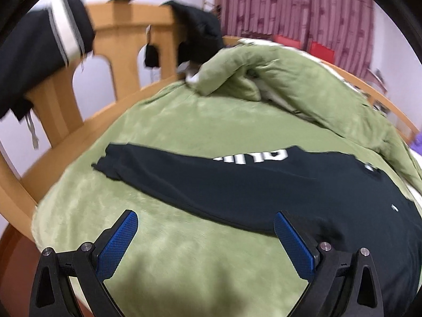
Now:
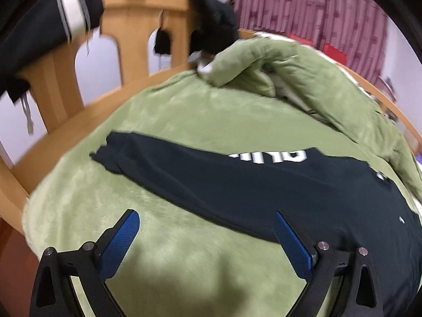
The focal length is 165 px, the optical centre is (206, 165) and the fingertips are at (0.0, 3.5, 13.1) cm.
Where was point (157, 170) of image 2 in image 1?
[150, 175]
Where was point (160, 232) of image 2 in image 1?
[155, 227]
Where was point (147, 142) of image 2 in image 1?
[141, 151]
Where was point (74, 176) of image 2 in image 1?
[79, 184]
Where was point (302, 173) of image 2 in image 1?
[284, 171]
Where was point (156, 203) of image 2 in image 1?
[151, 203]
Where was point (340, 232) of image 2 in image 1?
[319, 221]
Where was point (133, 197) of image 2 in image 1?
[131, 199]
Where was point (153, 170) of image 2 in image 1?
[148, 176]
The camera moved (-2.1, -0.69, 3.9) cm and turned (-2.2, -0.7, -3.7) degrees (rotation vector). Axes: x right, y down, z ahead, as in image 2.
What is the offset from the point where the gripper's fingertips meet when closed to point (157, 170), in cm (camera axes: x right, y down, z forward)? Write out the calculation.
In image 1: (150, 175)
Lens distortion: small
Without the rotation = (150, 175) rotated by (2.2, 0.7, 3.7) degrees = (152, 165)
Disparity in x = 152 − 157 = -5 px, too small to triangulate
Depth by eye ≈ 25.5 cm
Right of the camera ≈ -7.9 cm
Down from the camera ≈ 0.9 cm
Offset = (right, down, depth) − fingertips = (-7.9, 0.9, 25.5) − (0.0, 3.5, 13.1) = (-7.9, -2.6, 12.4) cm
Between the fingers? no
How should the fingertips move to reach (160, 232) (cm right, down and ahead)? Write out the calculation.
In image 1: (155, 227)
Lens distortion: small
Without the rotation = (155, 227) rotated by (2.2, 0.7, 3.7) degrees = (154, 216)
Disparity in y = 216 − 232 = -16 px
Pixels from centre = 216 − 165 = 51 px
Depth = (focal length × move down − pixels from centre × move ahead) / disparity = (165 × (-0.69) − 51 × 3.9) / (-16) = (-113.85 − 198.9) / (-16) = -312.75 / (-16) = 19.5 cm
Right of the camera ≈ -6.1 cm
Down from the camera ≈ 8.8 cm
Offset = (right, down, depth) − fingertips = (-6.1, 8.8, 19.5) − (0.0, 3.5, 13.1) = (-6.1, 5.3, 6.4) cm
Between the fingers? no
